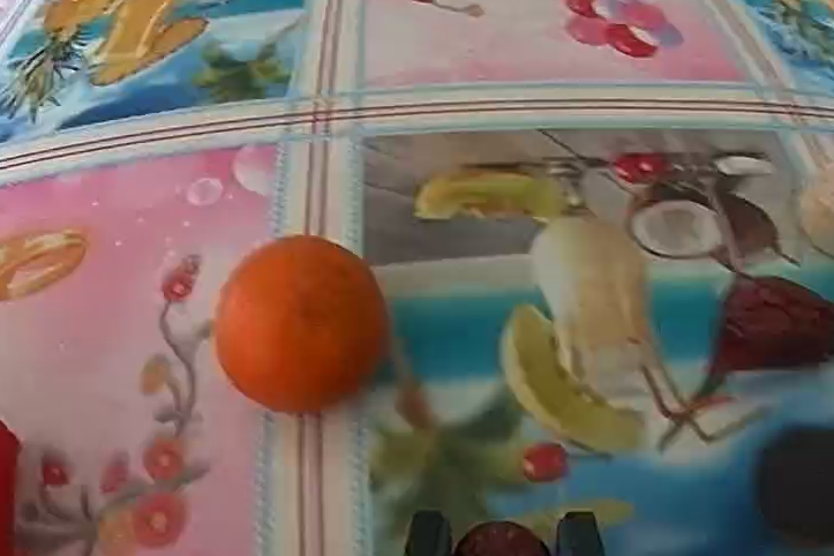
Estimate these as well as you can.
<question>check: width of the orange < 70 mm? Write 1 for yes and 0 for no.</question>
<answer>1</answer>
